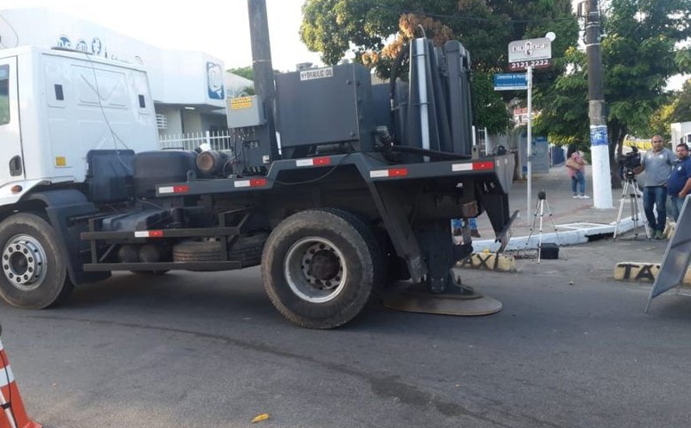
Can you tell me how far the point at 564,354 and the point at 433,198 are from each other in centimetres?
187

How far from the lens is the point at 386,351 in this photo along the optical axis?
17.7 feet

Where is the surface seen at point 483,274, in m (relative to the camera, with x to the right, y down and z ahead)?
(1.84, 0.81, 8.60)

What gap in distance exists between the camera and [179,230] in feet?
21.5

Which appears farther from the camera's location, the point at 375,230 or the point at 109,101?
the point at 109,101

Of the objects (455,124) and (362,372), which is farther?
(455,124)

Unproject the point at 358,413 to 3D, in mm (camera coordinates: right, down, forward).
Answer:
(83, 1284, 4128)

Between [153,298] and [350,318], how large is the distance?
3.01 meters

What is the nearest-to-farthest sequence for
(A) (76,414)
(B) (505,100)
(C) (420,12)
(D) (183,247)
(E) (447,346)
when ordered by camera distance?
(A) (76,414), (E) (447,346), (D) (183,247), (C) (420,12), (B) (505,100)

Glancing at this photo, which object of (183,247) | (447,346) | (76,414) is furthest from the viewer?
(183,247)

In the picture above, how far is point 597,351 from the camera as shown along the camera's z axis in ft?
17.0

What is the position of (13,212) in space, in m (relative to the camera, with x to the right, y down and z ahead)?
(-3.78, -0.02, 7.28)

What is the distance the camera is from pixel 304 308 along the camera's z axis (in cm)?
602

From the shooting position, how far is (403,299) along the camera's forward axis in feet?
22.3

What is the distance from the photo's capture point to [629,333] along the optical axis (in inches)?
224

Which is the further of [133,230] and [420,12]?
[420,12]

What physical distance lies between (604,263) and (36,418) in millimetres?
7535

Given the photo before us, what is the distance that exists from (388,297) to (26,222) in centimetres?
402

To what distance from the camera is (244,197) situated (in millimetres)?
6524

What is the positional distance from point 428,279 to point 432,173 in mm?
1525

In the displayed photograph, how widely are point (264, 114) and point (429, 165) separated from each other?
73.5 inches

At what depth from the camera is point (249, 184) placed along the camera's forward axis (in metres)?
6.16

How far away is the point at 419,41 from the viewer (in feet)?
19.7
